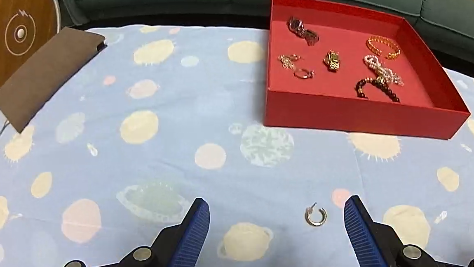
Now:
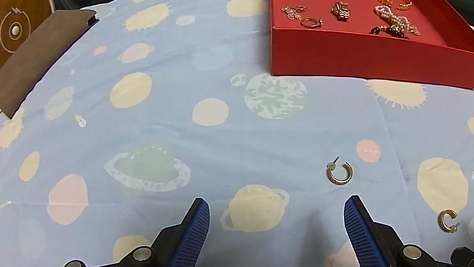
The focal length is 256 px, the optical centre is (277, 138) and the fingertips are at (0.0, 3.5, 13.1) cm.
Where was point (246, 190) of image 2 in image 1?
[238, 227]
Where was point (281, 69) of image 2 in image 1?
[273, 121]
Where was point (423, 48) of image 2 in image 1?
[401, 107]
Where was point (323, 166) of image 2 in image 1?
[303, 210]
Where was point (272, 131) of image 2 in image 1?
[262, 177]
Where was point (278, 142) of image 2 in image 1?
[266, 188]
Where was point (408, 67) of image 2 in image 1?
[386, 122]
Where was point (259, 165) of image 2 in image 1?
[250, 206]
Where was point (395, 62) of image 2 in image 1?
[375, 118]
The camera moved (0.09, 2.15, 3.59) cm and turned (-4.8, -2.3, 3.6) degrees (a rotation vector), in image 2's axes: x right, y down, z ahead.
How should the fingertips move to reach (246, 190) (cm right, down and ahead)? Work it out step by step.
In image 1: (238, 227)
Lens distortion: too large to triangulate
Depth by eye ≈ 16.2 cm
Right of the camera = (x − centre x) × depth ÷ focal length = (246 − 277) × 16.2 ÷ 256 = -2.0 cm
Down from the camera = (y − centre y) × depth ÷ focal length = (190 − 138) × 16.2 ÷ 256 = 3.3 cm
From the fingertips = (right, down, depth) − fingertips = (-2.0, 3.3, 16.2) − (0.0, 3.5, 13.1) = (-2.0, -0.2, 3.1) cm
Would the fingertips close on that exact spot? no
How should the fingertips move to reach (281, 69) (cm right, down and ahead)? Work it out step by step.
In image 1: (273, 121)
Lens distortion: too large to triangulate
Depth by eye ≈ 21.1 cm
Right of the camera ≈ 0.3 cm
Down from the camera ≈ -5.9 cm
From the fingertips = (right, down, depth) − fingertips = (0.3, -5.9, 21.1) − (0.0, 3.5, 13.1) = (0.3, -9.4, 8.0) cm
Would the fingertips close on that exact spot? no
